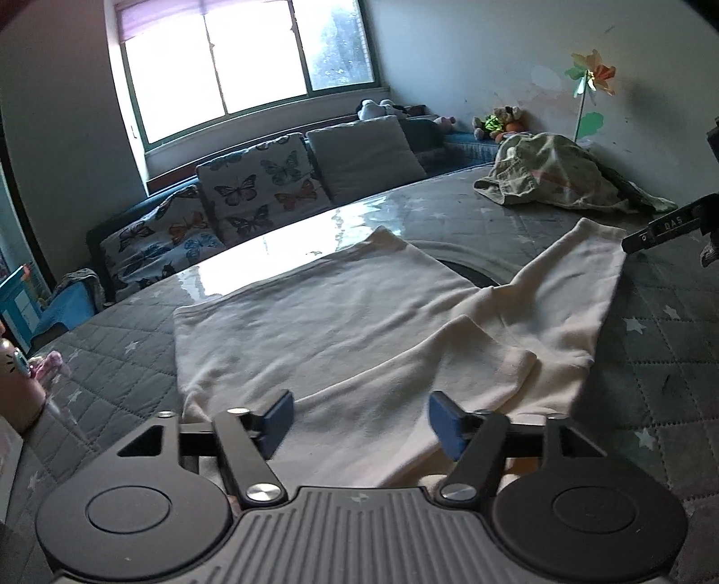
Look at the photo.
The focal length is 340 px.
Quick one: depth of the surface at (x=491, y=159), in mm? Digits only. 1726
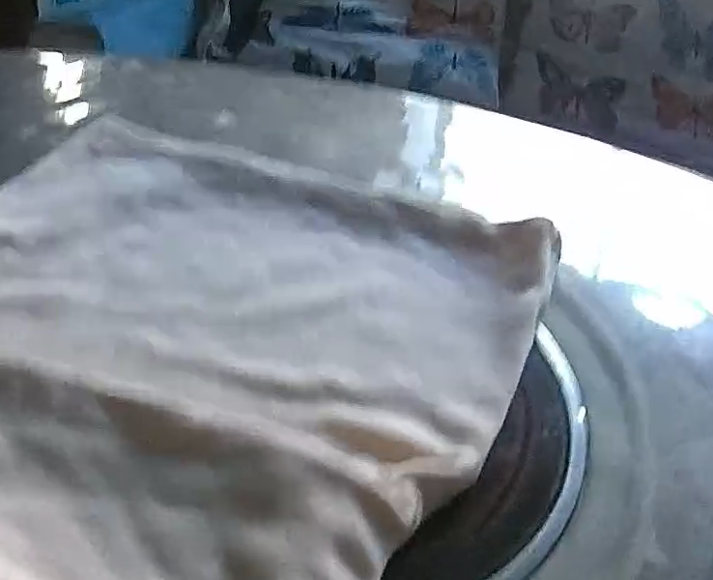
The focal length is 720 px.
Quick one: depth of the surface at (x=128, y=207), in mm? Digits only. 368
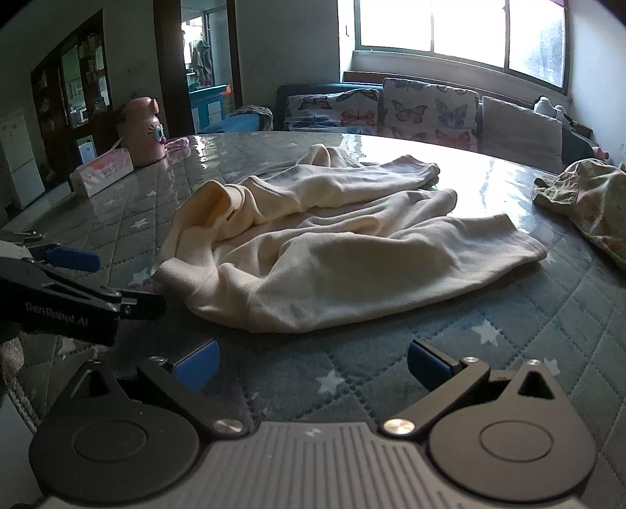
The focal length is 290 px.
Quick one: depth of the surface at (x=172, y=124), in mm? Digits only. 2309
